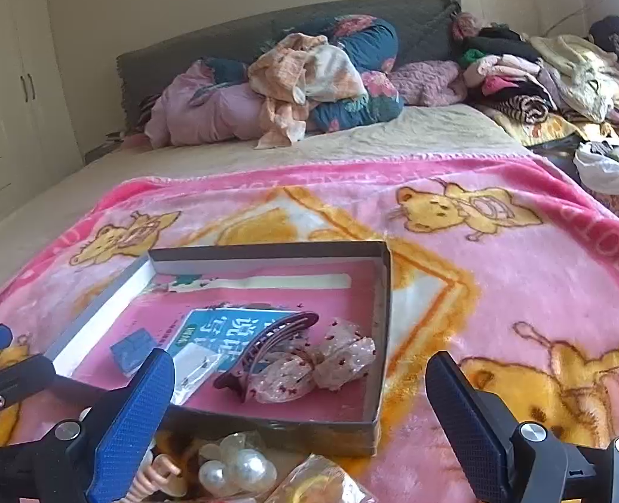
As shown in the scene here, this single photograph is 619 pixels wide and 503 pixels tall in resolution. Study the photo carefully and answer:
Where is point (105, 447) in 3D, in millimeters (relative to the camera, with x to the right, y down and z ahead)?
(-46, 44, 65)

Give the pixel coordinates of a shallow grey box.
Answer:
(384, 322)

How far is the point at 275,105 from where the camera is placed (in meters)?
1.183

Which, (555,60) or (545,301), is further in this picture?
(555,60)

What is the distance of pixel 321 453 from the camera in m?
0.210

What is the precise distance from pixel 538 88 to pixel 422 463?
1604 mm

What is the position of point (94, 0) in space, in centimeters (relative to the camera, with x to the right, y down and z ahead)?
(-159.5, -190.9, 191.8)

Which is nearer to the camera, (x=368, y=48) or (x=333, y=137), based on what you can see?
(x=333, y=137)

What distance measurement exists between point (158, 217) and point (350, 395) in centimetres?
55.7

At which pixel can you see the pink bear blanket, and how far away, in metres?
[572,286], 0.306 metres

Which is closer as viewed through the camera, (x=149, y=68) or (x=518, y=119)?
(x=518, y=119)

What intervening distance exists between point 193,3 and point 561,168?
2.310m

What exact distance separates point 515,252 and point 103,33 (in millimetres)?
2935

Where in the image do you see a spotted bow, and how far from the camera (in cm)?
(321, 364), 23.4 cm

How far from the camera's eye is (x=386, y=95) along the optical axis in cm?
115.0

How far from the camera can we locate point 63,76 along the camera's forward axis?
225.0 cm

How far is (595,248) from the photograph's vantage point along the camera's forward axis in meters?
0.345

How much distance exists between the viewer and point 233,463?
184 millimetres

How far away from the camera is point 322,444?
204 millimetres

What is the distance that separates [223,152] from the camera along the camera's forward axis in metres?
1.191
